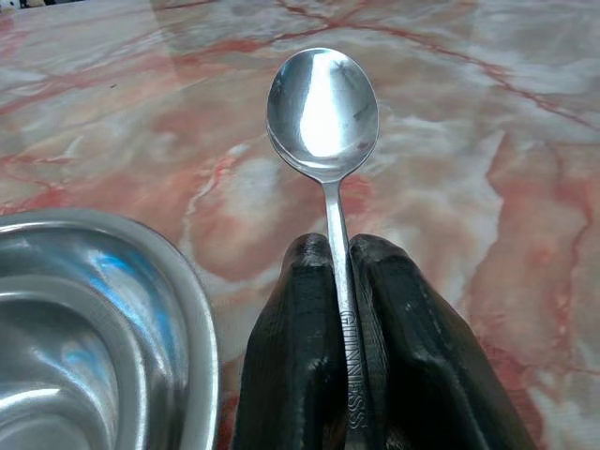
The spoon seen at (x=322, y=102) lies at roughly 6 inches from the camera.
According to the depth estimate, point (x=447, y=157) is 9 inches from the camera.
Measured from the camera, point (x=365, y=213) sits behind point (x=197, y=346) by 4 inches.
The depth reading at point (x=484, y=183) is 8 inches.
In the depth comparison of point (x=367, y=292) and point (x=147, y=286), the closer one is point (x=367, y=292).
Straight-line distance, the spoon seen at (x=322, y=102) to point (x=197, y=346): 4 inches.
